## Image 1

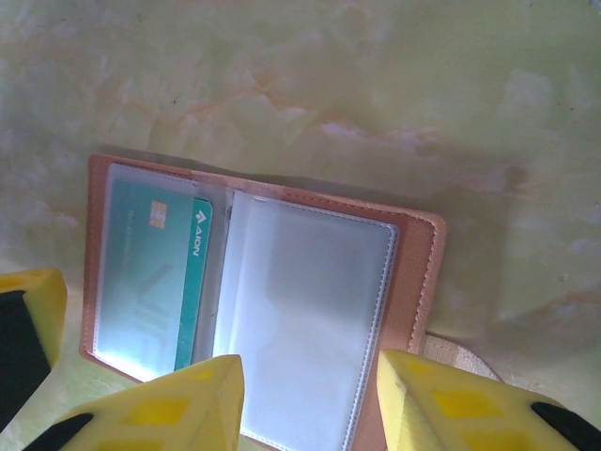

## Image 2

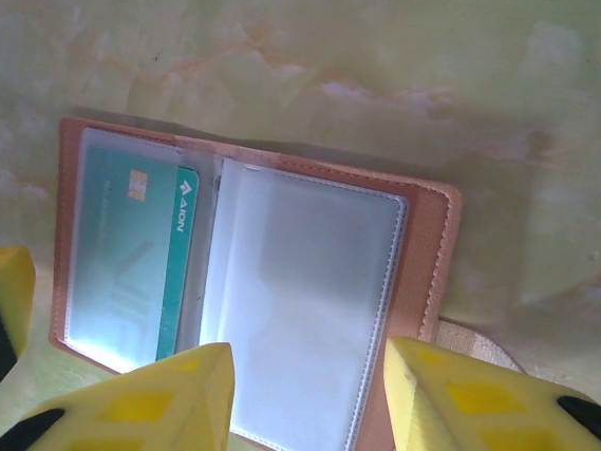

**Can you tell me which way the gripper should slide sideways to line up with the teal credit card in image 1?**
left

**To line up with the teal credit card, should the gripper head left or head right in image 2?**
left

